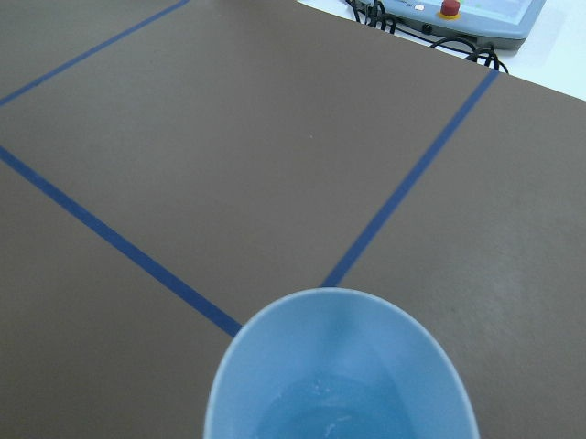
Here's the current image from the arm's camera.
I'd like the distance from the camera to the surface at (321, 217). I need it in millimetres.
344 millimeters

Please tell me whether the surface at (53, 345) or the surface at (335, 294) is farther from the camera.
The surface at (53, 345)

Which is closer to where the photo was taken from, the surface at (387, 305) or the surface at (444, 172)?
The surface at (387, 305)

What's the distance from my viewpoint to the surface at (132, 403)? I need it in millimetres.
260 millimeters

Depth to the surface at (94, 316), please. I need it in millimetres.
294 millimeters

